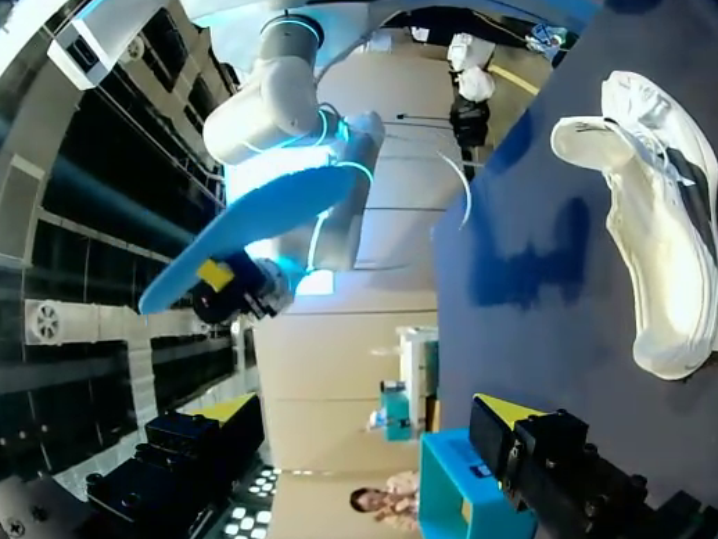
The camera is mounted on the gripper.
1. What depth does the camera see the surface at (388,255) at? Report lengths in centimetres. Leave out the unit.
226.4
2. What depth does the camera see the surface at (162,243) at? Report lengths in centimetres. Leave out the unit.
368.3
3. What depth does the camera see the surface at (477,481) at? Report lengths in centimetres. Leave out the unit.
37.5
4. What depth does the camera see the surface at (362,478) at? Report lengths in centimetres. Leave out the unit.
225.8
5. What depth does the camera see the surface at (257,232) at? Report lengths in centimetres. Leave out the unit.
27.0
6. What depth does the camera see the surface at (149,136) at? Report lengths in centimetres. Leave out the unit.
322.3
